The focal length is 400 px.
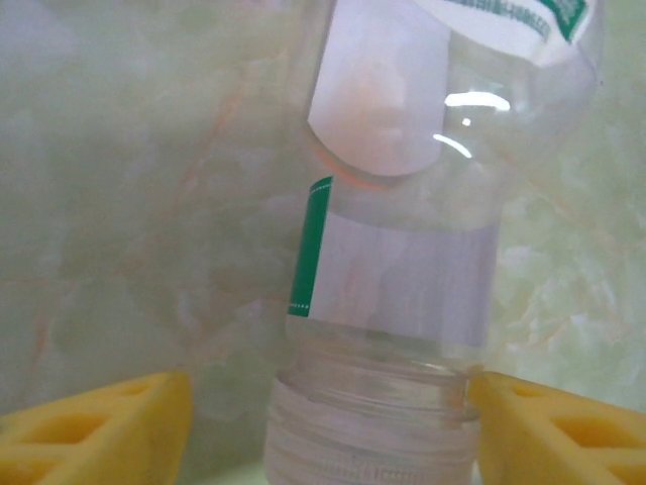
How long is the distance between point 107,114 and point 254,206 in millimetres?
46

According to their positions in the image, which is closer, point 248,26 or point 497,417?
point 497,417

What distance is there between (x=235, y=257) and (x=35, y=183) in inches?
2.08

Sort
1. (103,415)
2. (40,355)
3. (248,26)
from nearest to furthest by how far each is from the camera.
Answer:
(103,415) → (40,355) → (248,26)

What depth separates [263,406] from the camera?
0.340 ft

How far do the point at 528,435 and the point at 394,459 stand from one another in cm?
2.3

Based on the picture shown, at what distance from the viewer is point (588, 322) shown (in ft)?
0.438

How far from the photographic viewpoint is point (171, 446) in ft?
0.273

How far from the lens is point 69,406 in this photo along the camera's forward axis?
0.072 metres

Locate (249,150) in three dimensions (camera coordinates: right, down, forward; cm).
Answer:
(-2.1, -2.6, 11.4)

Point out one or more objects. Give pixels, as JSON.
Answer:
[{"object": "clear bottle", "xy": [404, 253]}]

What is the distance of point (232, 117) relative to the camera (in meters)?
0.114

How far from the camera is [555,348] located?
12.9cm

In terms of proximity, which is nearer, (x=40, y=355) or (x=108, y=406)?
(x=108, y=406)

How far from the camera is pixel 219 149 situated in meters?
0.112

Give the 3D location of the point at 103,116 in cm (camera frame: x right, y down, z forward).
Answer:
(-5.9, -3.4, 10.5)

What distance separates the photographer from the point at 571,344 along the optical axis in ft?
0.428

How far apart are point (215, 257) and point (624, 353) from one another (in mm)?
140
